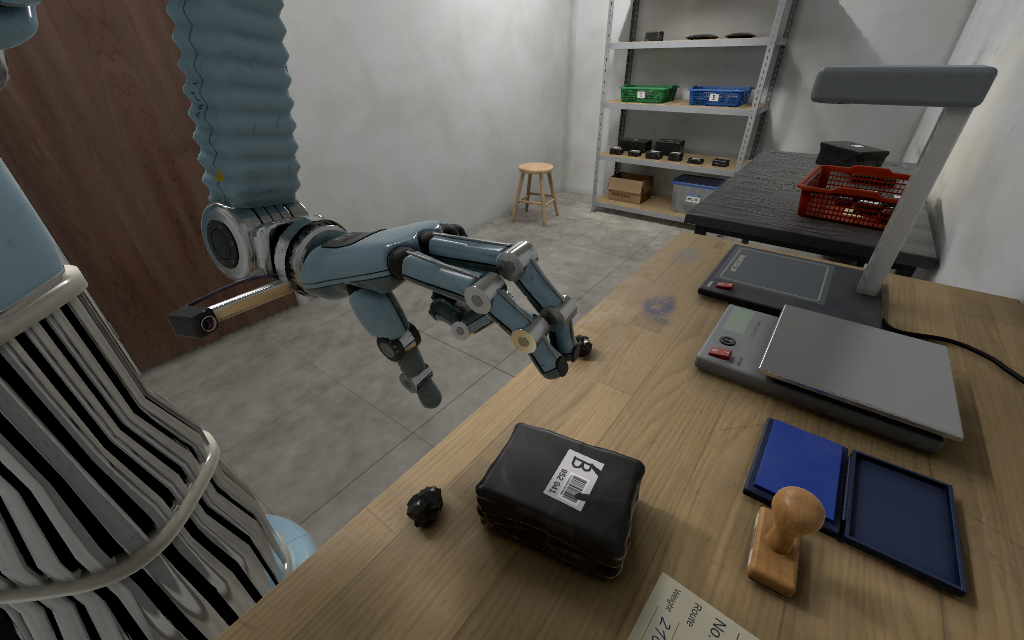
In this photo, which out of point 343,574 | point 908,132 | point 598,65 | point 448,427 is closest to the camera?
point 343,574

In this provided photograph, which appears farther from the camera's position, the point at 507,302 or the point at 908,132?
the point at 908,132

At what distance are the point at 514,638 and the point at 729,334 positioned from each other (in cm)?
44.3

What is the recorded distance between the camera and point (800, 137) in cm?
304.2

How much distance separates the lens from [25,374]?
0.494m

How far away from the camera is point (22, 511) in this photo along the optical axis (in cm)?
53.5

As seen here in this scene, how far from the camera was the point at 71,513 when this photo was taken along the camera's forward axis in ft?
1.812

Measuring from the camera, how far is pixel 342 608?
307 millimetres

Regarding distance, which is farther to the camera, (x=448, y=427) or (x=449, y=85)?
(x=449, y=85)

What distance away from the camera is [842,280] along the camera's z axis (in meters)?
0.692

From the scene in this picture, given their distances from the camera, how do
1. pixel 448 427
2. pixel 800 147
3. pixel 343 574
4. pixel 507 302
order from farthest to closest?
pixel 800 147, pixel 448 427, pixel 343 574, pixel 507 302

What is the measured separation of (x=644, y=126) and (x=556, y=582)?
4.014 meters

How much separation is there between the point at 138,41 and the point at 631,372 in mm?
2243

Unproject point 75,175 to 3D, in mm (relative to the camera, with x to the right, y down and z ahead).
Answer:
(-1669, -553, 1587)

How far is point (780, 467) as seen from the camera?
0.388 m

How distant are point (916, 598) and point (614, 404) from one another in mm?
272

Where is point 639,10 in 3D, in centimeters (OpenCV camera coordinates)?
(101.5, -246.4, 330.5)

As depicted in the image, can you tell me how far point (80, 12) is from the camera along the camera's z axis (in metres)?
1.472

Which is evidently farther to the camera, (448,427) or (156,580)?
(448,427)

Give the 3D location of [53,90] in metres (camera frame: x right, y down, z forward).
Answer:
(-1.634, -0.818, 1.479)

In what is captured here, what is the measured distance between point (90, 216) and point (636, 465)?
2276 millimetres

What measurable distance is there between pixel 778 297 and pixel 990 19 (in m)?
2.302

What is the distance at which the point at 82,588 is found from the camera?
1.921ft
